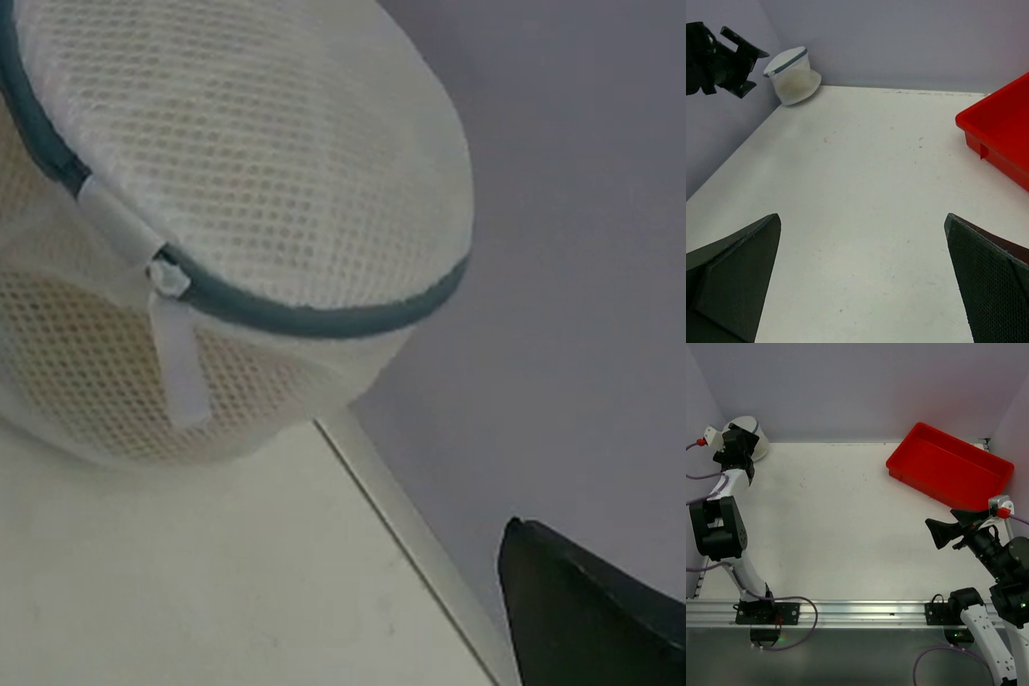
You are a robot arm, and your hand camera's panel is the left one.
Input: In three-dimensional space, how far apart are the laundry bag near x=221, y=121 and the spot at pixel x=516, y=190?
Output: 5.3in.
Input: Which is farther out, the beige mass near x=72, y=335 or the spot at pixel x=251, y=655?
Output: The spot at pixel x=251, y=655.
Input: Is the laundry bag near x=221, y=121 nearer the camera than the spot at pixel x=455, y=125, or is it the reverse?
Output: The laundry bag near x=221, y=121.
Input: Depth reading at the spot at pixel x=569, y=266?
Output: 13.4in.
